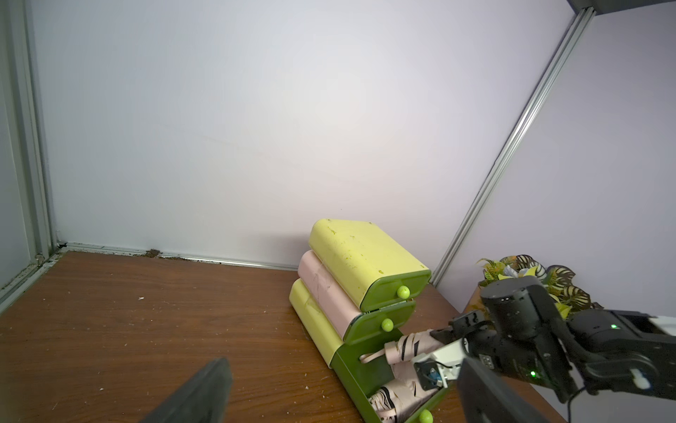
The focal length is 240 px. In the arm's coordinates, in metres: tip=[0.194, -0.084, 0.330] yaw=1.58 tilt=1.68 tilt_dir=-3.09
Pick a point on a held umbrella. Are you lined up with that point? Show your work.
Held umbrella: at (413, 342)
Going straight down, the gripper lands: below the picture
Error right in the picture ≈ 0.202 m
Error up in the picture ≈ 0.252 m
Picture right, in the arm's axes = (cos(yaw), sin(yaw)) = (cos(1.58), sin(1.58)) = (-0.009, 1.000)
Picture up, in the arm's axes = (-sin(yaw), cos(yaw)) = (-1.000, -0.009)
Move = error right * picture right + error up * picture up = 0.202 * (-0.009, 1.000) + 0.252 * (-1.000, -0.009) = (-0.254, 0.200) m
New position = tip + move = (0.194, -0.084) + (-0.254, 0.200) = (-0.060, 0.116) m
Length of the move = sqrt((-0.254)^2 + 0.200^2) = 0.323 m
Lined up (within 0.02 m)? 0.323 >= 0.02, so no
